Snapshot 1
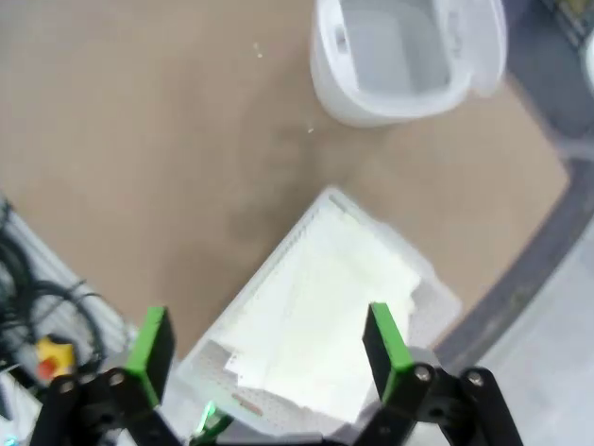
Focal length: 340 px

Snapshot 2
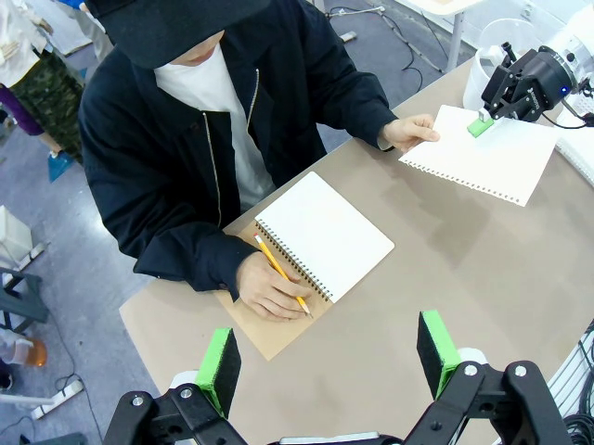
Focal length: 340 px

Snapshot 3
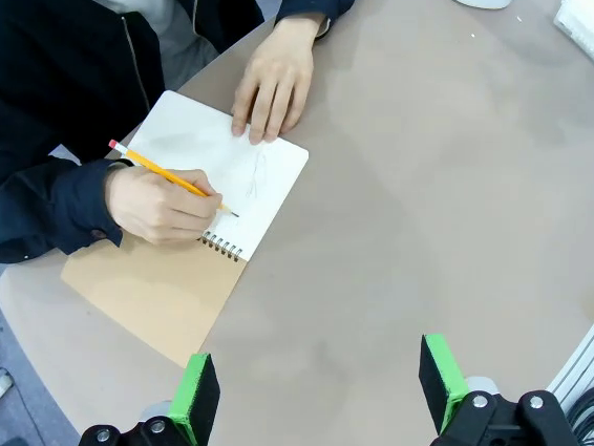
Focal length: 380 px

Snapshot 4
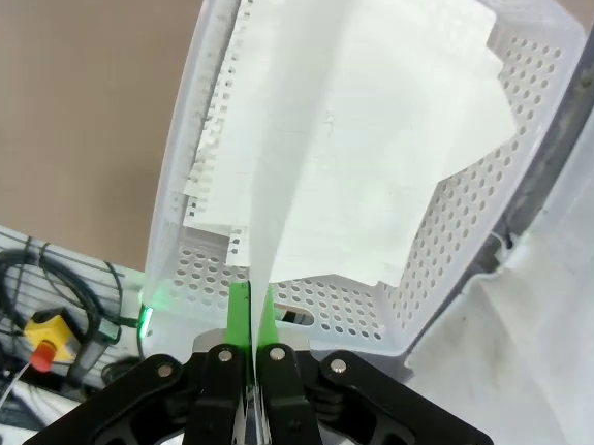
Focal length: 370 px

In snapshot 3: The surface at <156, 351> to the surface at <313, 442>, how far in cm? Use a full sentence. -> In the real scene, the surface at <156, 351> and the surface at <313, 442> are separated by 20.3 cm, point to point.
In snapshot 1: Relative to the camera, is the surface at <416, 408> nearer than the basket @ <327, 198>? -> yes
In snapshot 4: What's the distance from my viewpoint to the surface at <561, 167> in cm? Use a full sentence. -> The range from the camera to the surface at <561, 167> is 125.7 cm.
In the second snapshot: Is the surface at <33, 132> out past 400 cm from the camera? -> no
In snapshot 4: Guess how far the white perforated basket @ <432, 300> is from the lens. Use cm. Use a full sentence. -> The camera is separated from the white perforated basket @ <432, 300> by 26.9 cm.
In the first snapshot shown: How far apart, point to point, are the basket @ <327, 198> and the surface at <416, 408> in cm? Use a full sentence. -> Measured point to point, the basket @ <327, 198> and the surface at <416, 408> are 30.6 cm apart.
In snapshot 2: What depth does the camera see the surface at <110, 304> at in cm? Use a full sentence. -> Looking through the camera, the surface at <110, 304> is about 150.0 cm away.
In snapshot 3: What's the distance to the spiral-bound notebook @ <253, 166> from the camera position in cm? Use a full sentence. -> The scene depth at the spiral-bound notebook @ <253, 166> is 43.1 cm.
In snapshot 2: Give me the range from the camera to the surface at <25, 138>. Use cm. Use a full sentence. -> The range from the camera to the surface at <25, 138> is 222.3 cm.
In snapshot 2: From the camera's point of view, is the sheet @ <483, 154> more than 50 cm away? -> no
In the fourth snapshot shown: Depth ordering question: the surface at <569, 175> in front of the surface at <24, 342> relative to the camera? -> no
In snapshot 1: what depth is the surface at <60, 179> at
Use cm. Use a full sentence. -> The camera is separated from the surface at <60, 179> by 38.9 cm.
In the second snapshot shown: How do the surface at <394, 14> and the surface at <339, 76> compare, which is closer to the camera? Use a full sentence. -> Of the surface at <339, 76> and the surface at <394, 14>, the one nearer the lens is the surface at <339, 76>.
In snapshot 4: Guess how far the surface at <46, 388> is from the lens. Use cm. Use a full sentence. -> Looking through the camera, the surface at <46, 388> is about 59.0 cm away.
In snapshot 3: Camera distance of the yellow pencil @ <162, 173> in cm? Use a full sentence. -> The camera is separated from the yellow pencil @ <162, 173> by 35.5 cm.
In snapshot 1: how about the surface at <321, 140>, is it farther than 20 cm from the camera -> yes
